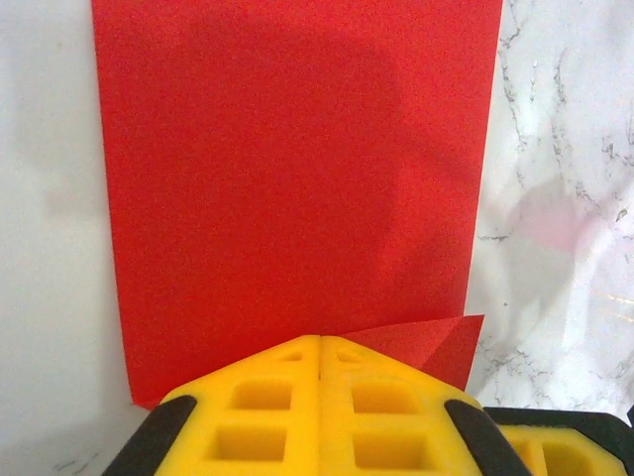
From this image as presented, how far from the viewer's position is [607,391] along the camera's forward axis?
239mm

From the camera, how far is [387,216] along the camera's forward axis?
9.9 centimetres

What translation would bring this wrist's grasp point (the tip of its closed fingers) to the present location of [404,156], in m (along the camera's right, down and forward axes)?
(0.022, -0.050, 0.004)

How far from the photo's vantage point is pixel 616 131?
0.18 m

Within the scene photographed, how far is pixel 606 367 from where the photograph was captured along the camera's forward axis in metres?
0.23

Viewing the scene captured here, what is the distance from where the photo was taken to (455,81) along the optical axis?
106 mm

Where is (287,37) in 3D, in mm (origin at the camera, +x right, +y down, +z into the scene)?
(-6, -39, 76)

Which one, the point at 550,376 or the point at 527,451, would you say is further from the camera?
the point at 550,376

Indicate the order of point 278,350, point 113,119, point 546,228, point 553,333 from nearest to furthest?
point 113,119, point 278,350, point 546,228, point 553,333

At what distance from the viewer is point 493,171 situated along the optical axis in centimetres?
12.5

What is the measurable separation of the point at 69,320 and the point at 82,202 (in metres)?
0.02

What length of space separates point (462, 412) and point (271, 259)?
45mm

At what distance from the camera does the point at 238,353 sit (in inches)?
3.18

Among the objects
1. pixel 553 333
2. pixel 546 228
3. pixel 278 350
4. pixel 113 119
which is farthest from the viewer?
pixel 553 333

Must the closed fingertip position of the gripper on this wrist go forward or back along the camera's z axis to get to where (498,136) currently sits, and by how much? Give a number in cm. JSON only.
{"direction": "forward", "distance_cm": 2.9}

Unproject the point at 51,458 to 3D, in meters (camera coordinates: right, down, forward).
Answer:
(-0.044, 0.037, 0.064)

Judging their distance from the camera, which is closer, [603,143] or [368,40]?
[368,40]

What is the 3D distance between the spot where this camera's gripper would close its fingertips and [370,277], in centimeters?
2.4

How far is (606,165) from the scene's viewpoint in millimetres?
179

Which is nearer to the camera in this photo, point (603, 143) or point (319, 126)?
point (319, 126)

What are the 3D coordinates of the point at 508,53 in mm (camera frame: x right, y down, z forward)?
(60, -57, 120)

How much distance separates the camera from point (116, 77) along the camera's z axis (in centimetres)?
6.0

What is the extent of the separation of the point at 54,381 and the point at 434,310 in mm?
95

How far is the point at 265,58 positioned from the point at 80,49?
0.03 meters

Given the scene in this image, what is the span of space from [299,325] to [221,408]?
3.0 centimetres

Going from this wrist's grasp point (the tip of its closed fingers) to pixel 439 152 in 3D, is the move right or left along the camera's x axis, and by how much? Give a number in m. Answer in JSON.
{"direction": "right", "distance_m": 0.033}

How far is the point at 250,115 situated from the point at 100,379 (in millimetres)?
54
